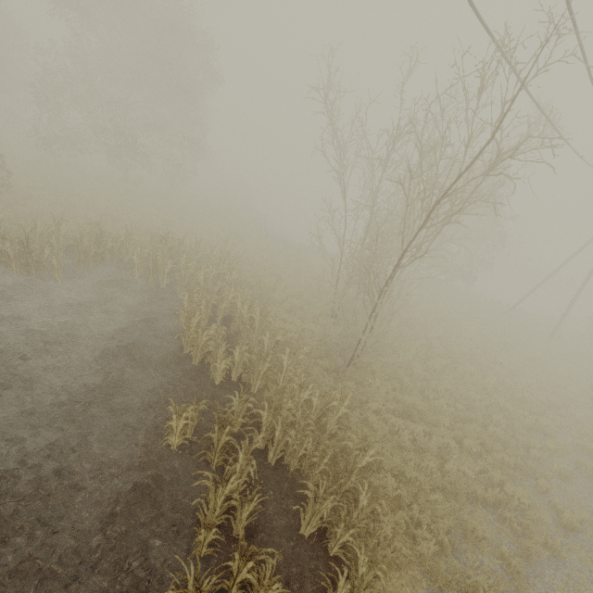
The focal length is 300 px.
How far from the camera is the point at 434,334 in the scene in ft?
57.3

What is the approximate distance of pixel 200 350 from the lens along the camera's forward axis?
10.0 metres

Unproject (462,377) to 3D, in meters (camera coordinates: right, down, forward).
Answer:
(8.30, 4.04, 14.79)

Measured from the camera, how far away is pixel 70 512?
573cm

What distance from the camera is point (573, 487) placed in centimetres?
986

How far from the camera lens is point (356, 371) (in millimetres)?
12508

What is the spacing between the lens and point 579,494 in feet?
31.8

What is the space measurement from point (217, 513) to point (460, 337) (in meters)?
17.7

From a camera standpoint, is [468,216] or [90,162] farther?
[90,162]

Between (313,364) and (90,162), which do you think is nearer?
(313,364)

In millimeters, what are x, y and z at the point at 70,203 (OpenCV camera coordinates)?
(-14719, -6075, 19344)

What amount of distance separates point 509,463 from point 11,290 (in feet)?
60.1

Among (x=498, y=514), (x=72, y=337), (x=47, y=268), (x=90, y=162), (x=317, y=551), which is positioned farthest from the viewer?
(x=90, y=162)

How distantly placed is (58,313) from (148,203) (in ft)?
59.0

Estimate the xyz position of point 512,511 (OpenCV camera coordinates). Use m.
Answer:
(6.09, 6.07, 8.35)

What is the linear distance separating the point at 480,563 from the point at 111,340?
39.5ft

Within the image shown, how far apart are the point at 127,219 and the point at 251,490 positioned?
19275mm

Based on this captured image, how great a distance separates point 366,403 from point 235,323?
20.0 feet

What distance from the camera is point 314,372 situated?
10867 millimetres

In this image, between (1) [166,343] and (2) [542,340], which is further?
(2) [542,340]

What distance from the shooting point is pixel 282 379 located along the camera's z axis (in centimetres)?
1014

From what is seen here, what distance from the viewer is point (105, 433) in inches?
287

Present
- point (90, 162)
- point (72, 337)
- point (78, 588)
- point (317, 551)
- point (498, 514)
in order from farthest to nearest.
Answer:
point (90, 162) → point (72, 337) → point (498, 514) → point (317, 551) → point (78, 588)
